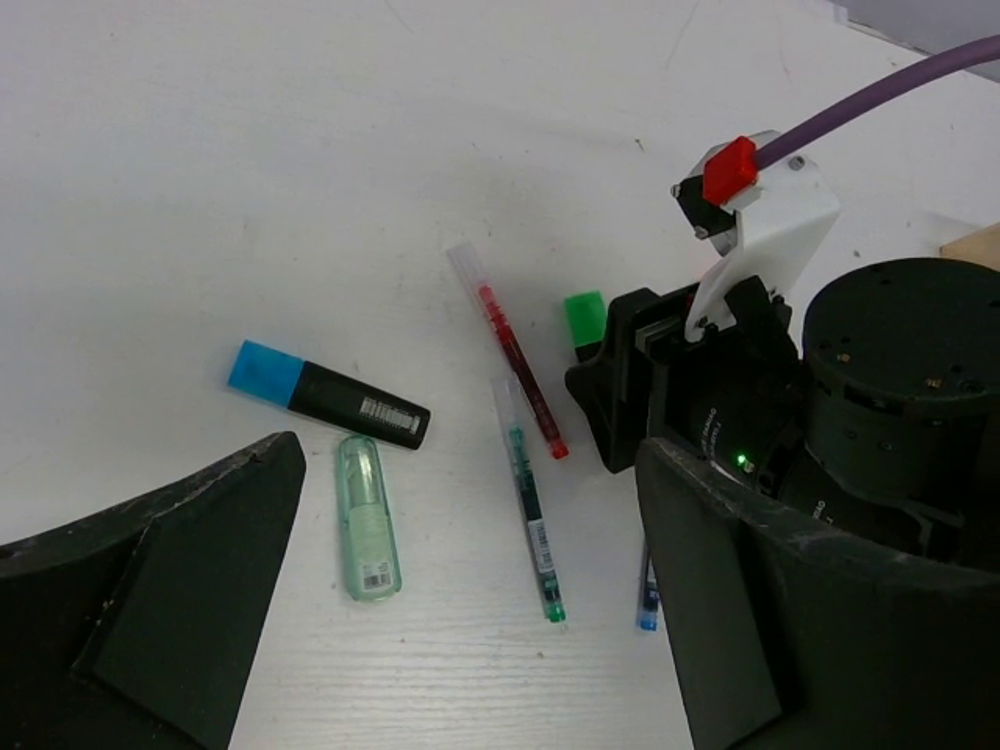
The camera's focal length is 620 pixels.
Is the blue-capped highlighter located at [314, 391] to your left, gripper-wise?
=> yes
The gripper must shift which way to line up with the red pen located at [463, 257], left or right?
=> Left, I think.
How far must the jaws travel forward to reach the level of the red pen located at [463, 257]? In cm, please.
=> 21 cm.
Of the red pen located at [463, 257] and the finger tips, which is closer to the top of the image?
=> The red pen located at [463, 257] is closer to the top edge than the finger tips.
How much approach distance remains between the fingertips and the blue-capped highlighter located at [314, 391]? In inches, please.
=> Approx. 4 in.
